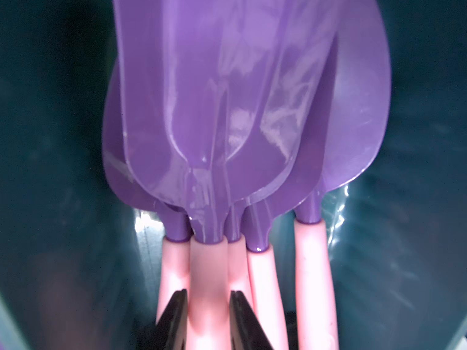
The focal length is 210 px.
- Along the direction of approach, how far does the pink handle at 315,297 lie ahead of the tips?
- Approximately 0.5 inches.
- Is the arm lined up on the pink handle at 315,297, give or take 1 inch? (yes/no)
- No.
